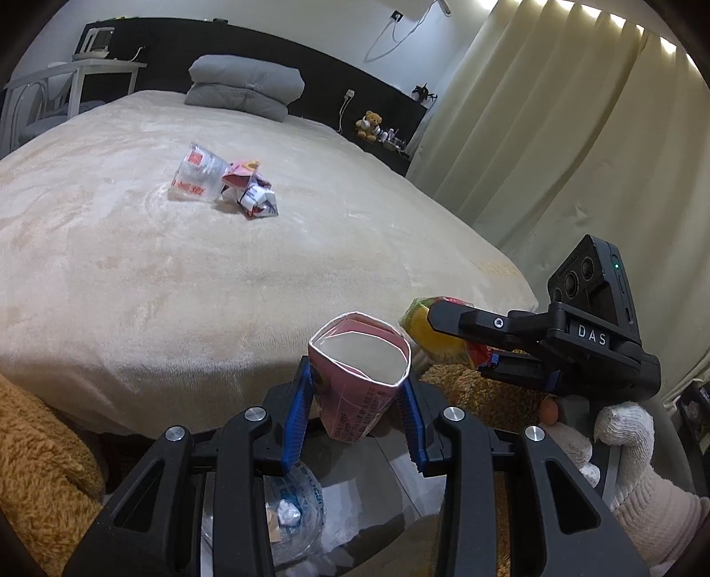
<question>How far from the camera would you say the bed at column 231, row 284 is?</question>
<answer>0.247 meters</answer>
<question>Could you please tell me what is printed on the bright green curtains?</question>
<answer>The curtains are actually cream-coloured rather than bright green, and they look plain.</answer>
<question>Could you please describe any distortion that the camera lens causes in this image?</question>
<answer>The image has a wide-angle, fisheye look, with curved lines and dark rounded corners.</answer>
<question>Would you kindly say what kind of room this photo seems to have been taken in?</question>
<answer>It appears to be a bedroom, with a large bed taking up much of the view.</answer>
